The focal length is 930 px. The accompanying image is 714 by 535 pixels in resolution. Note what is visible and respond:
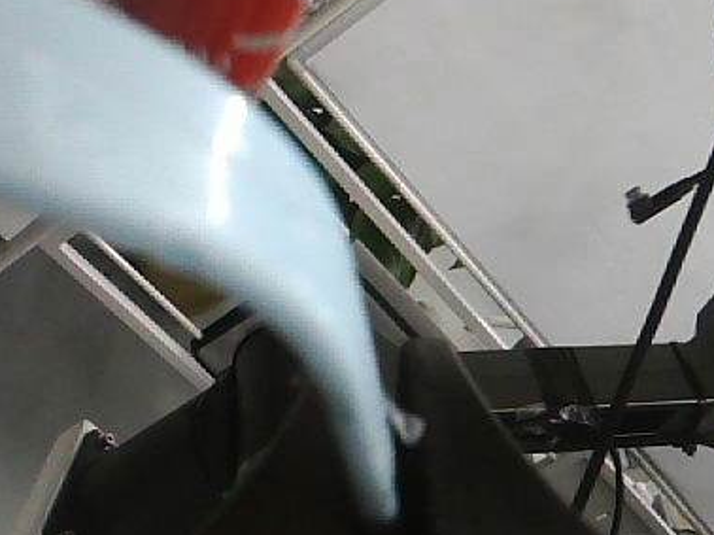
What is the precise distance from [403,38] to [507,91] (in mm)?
134

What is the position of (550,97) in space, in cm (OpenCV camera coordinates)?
(22.1, -19.3, 104.6)

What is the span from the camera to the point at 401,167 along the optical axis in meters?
1.11

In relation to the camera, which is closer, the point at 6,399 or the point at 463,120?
the point at 463,120

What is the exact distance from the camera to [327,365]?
3.39 inches

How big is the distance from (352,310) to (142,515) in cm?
42.7

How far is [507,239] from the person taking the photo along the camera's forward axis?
3.741ft

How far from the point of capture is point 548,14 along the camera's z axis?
39.35 inches

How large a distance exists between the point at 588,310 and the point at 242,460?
80.0 cm

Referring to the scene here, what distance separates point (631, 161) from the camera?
107.6cm

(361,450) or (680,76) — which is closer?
(361,450)

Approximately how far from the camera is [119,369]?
5.850ft

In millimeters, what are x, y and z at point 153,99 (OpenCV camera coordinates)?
(-16, -13, 73)

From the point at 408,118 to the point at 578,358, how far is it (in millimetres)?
612

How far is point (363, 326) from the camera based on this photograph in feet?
0.32

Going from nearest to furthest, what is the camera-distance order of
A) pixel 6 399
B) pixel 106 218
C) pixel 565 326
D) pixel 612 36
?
pixel 106 218 < pixel 612 36 < pixel 565 326 < pixel 6 399

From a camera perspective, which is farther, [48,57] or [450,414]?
[450,414]

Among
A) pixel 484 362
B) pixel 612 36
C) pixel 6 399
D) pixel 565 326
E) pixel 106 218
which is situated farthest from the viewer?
pixel 6 399

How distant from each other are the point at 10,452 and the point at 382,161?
0.77 m

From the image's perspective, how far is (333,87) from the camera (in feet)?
3.50

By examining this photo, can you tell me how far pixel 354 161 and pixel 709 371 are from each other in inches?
27.88

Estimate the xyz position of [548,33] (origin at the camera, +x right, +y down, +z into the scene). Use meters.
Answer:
(0.212, -0.259, 1.009)

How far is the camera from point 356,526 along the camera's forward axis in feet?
0.27
